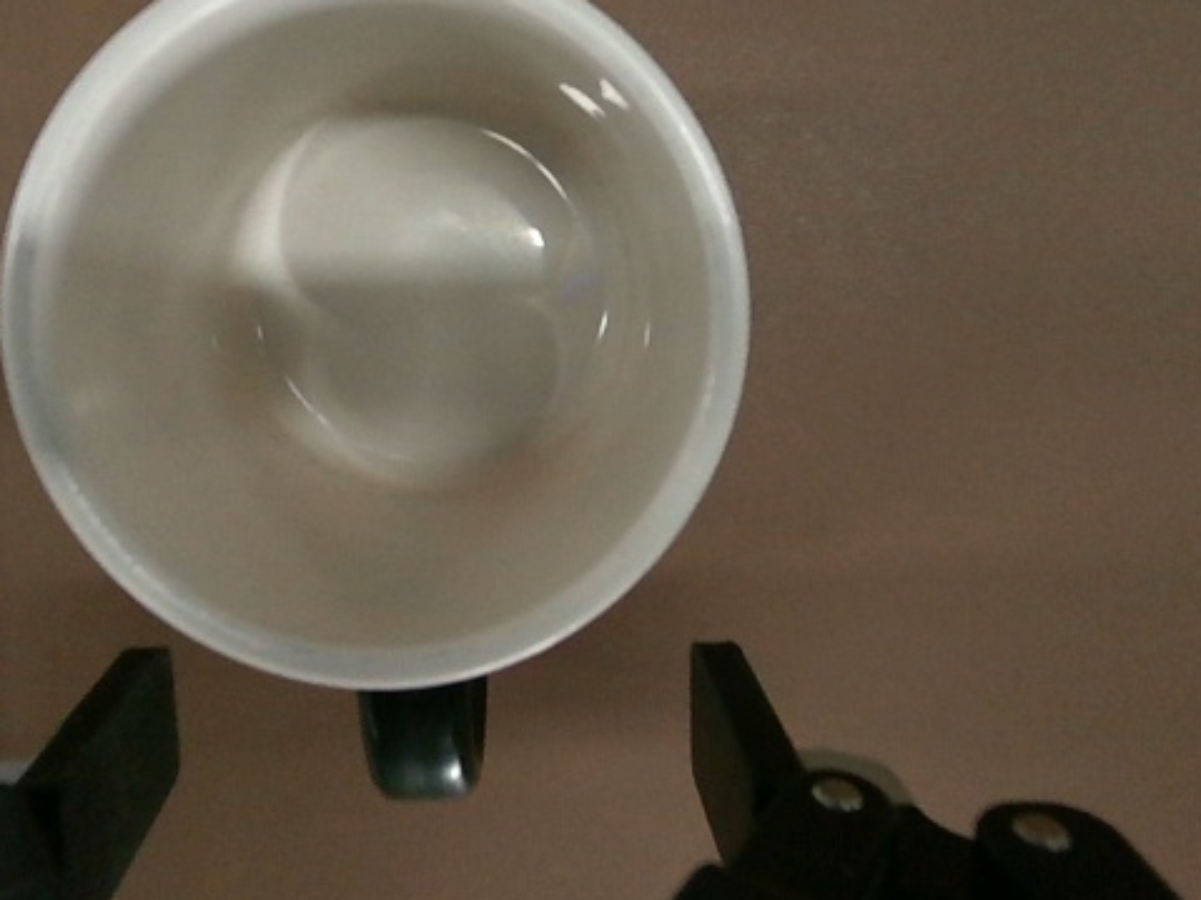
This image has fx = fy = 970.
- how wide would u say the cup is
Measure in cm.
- Roughly 11.6 centimeters.
